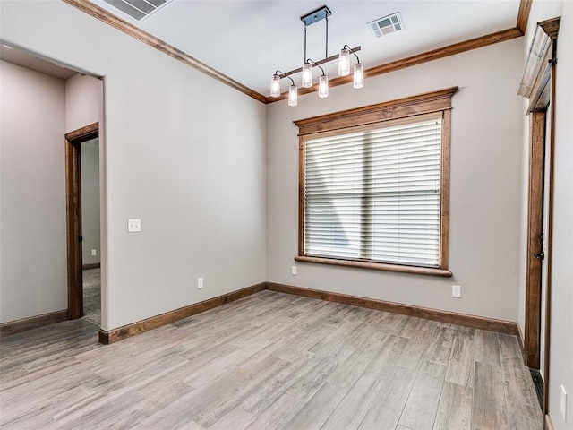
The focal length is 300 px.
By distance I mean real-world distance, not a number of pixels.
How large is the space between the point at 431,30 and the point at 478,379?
309 centimetres

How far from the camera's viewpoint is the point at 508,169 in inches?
115

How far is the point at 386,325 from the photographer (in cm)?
320

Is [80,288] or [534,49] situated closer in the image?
[534,49]

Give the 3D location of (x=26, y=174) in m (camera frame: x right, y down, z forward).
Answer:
(-2.82, -0.44, 3.24)

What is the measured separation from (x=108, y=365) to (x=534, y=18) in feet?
13.8

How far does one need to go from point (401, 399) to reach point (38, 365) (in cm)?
275

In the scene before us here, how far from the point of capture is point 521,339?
103 inches

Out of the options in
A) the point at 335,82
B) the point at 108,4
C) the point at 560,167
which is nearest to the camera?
the point at 560,167

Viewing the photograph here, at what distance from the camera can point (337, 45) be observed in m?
3.15

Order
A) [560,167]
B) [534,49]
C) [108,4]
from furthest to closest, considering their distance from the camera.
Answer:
[108,4], [534,49], [560,167]

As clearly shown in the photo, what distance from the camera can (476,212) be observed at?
310 centimetres

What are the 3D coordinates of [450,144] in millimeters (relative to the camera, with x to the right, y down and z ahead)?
(1779, -761, 3230)

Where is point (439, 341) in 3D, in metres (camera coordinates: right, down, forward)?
(1.43, 1.19, 2.79)

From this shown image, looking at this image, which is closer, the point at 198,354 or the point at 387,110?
the point at 198,354

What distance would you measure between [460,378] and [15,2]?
4.23 metres

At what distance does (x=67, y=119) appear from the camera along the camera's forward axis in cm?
351

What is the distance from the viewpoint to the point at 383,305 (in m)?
3.64

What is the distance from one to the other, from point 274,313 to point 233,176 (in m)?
1.89

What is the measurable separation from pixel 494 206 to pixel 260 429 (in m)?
2.91

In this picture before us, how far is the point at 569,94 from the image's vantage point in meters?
1.34

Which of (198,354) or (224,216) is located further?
(224,216)

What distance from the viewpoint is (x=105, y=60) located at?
270cm
